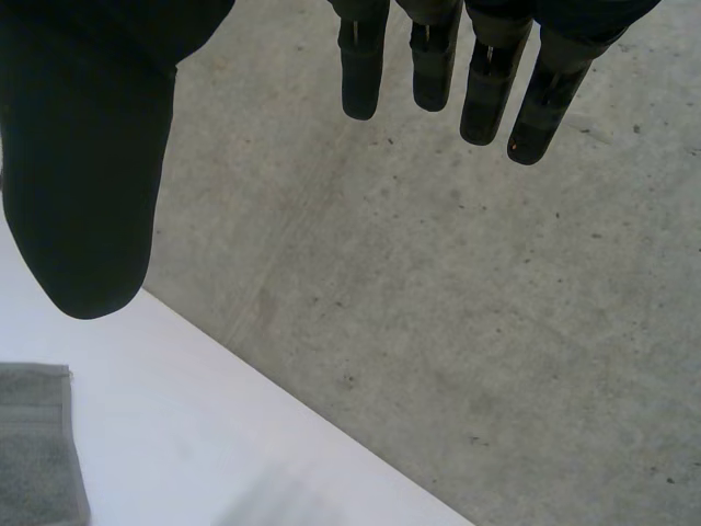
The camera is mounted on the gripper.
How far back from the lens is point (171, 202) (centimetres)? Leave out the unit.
75.4
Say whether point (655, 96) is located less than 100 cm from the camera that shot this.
yes
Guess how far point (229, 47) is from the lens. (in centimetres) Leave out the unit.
72.7
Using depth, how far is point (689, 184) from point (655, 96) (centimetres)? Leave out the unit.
12.6
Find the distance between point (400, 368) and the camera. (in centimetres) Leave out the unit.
65.8
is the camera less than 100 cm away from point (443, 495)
yes
